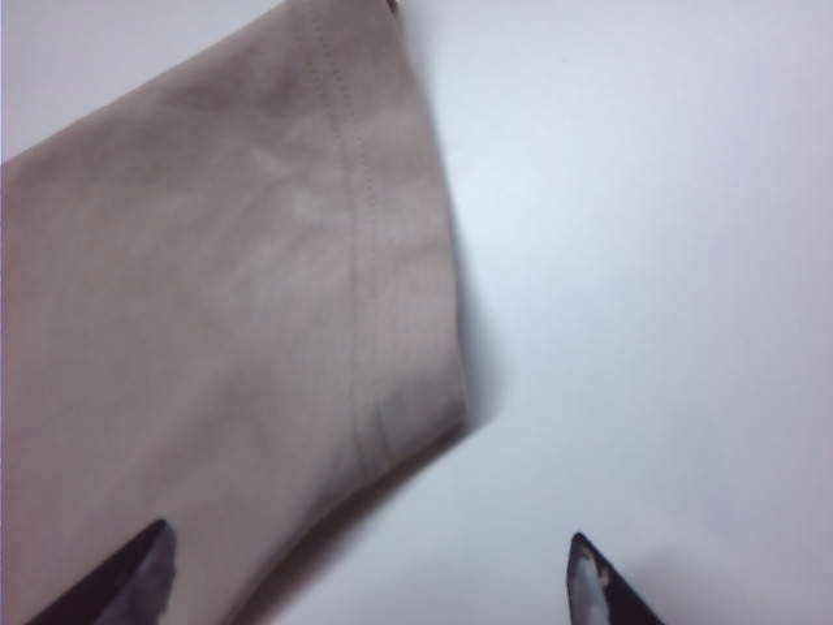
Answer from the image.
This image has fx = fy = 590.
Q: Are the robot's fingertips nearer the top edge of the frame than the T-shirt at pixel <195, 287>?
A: No
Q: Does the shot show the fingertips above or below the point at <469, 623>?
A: Above
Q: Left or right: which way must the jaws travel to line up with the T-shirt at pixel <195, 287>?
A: Left
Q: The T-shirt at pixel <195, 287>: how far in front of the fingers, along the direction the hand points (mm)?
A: 93 mm
